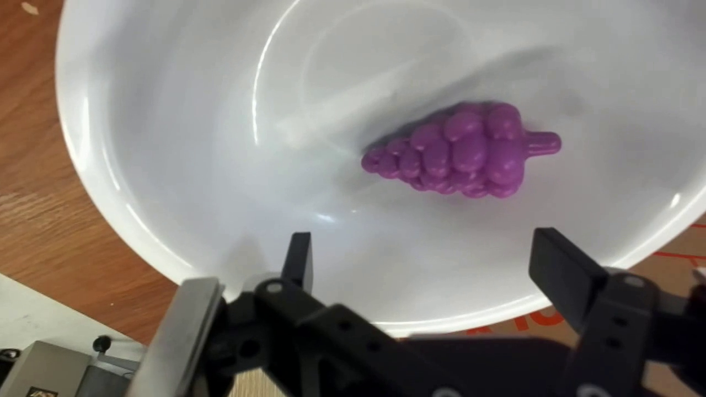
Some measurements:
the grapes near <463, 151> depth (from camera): 176 millimeters
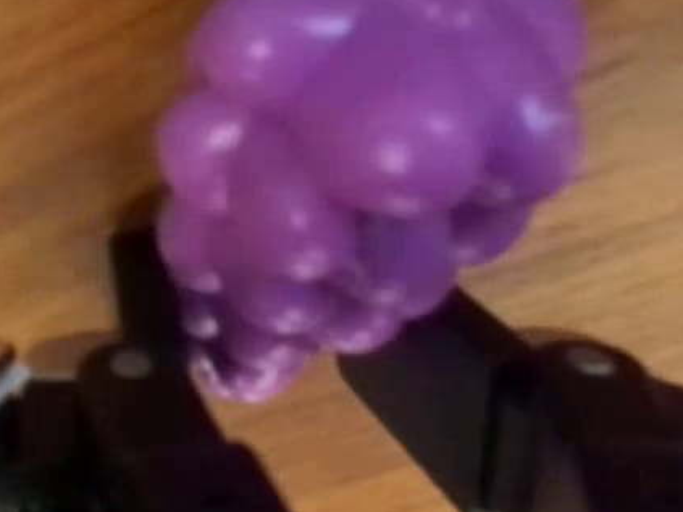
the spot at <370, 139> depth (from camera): 124 millimeters
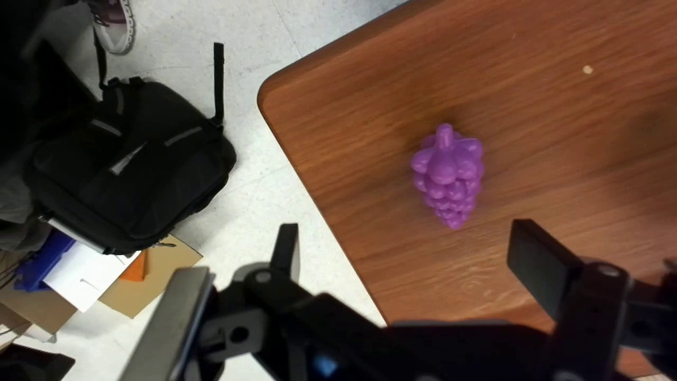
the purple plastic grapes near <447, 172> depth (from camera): 214 millimeters
